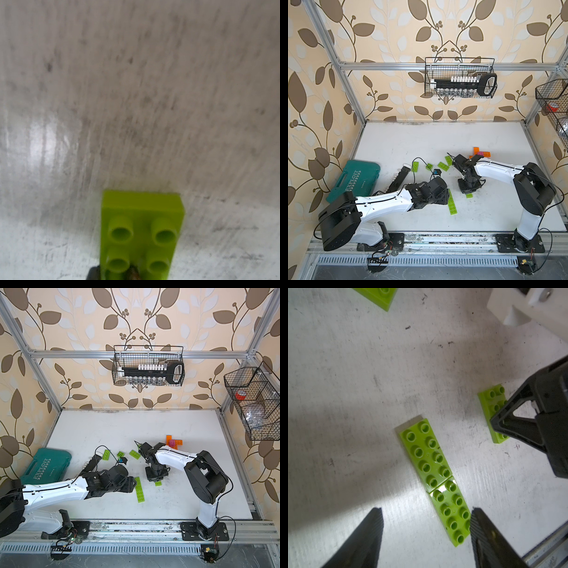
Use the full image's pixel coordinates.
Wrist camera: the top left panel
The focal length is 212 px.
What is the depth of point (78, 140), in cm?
7.8
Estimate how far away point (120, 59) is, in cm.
6.6
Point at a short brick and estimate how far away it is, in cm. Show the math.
Position in the image: (140, 233)
Opposite edges: (100, 252), (173, 255)
Apparent span = √((173 − 100)² + (255 − 252)²) = 73 px
Actual span ≈ 3.1 cm
Depth = focal length × actual span / apparent span = 212 × 3.1 / 73 = 9.0 cm
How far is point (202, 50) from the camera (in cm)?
6.6
